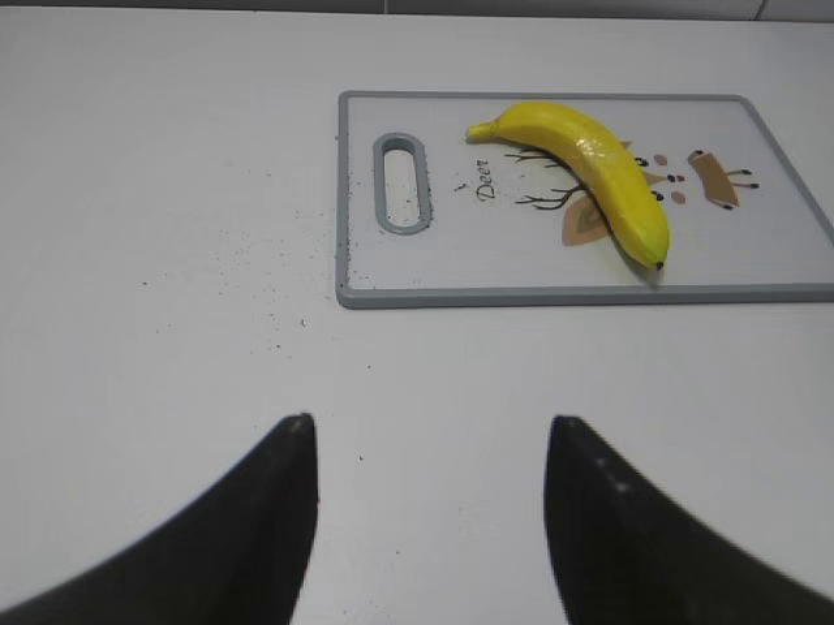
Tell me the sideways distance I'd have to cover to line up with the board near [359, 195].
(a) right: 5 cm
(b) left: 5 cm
b
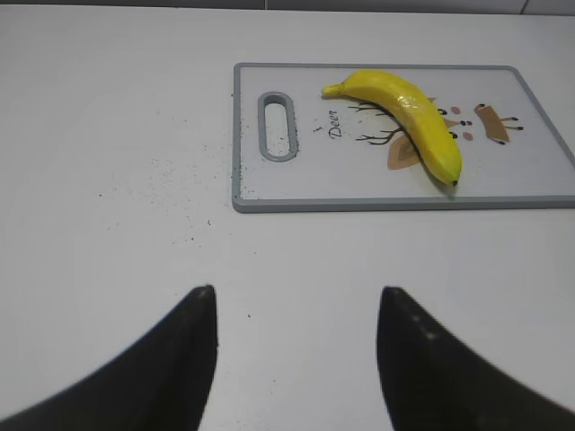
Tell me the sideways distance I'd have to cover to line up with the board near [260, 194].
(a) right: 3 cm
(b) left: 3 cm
b
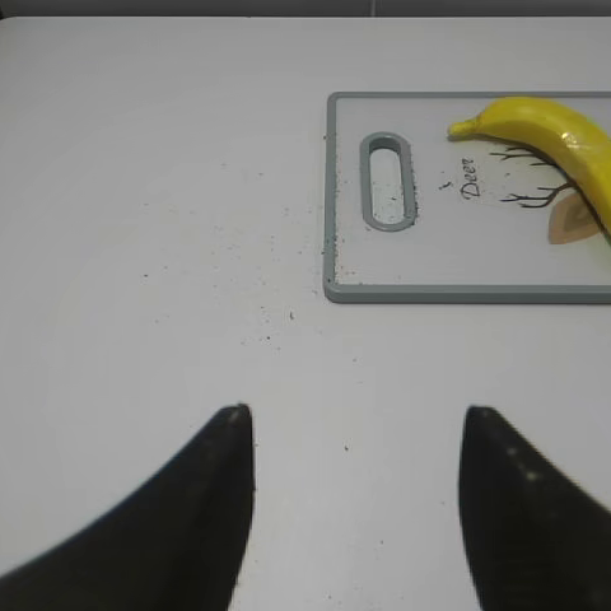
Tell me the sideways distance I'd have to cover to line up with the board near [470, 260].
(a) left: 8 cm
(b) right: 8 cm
b
